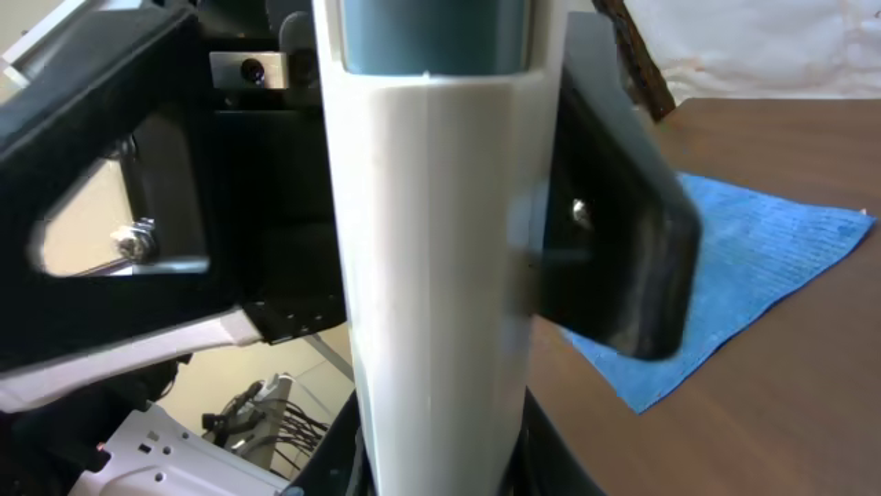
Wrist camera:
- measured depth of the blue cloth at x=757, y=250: 52.1 centimetres
